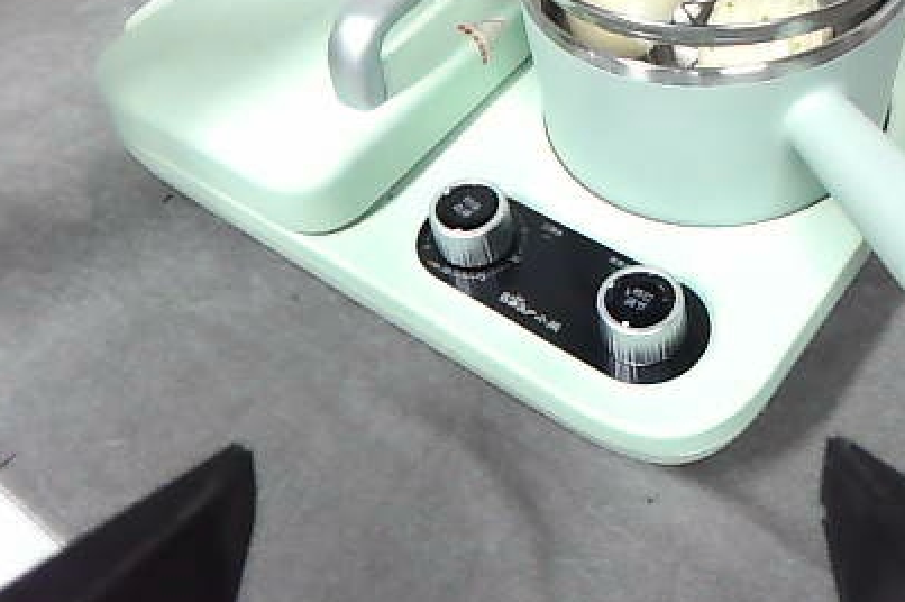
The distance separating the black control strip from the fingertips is 28.2cm.
